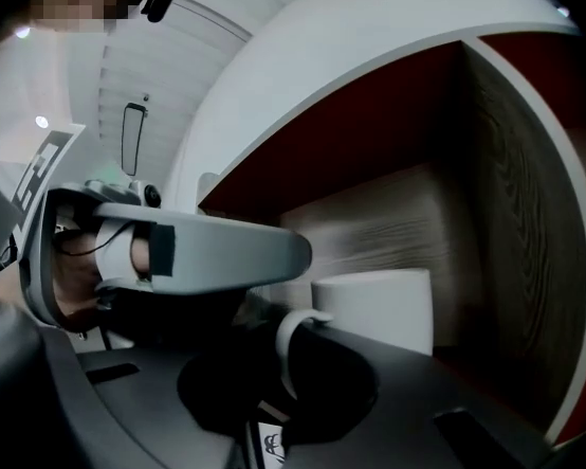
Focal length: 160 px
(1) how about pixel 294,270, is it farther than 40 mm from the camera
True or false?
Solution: True.
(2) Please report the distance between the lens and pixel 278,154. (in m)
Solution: Approximately 0.133 m.
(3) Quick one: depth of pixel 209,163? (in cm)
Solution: Estimated at 61.9 cm.
